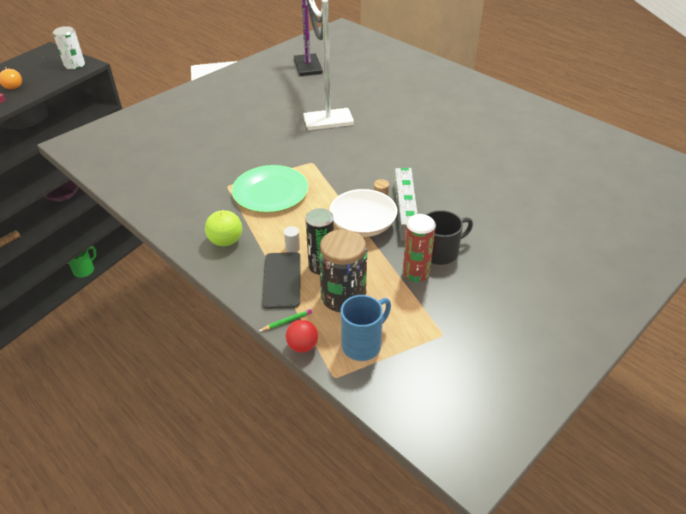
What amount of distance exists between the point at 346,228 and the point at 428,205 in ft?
0.741

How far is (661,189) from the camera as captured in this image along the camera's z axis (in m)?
1.420

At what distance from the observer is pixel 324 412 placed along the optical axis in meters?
1.959

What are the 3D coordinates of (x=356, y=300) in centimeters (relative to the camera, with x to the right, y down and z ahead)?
(2.3, 7.4, 106.6)

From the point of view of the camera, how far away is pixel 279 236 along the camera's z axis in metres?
1.315

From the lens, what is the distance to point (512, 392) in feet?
3.366

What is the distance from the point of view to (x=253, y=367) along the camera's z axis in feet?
6.854

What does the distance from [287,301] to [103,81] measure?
1.392 meters

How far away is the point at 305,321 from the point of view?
3.515 ft

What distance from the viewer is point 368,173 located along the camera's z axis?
4.841 feet

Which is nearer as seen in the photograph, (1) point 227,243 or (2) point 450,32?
(1) point 227,243

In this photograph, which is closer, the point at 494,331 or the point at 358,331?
the point at 358,331

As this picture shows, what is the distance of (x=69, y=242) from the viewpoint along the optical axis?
231.5 cm

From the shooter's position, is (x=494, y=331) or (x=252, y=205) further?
(x=252, y=205)

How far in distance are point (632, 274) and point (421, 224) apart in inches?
17.58

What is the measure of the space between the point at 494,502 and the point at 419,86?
4.009ft

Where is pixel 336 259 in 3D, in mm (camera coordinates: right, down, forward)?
(-11, 4, 1062)
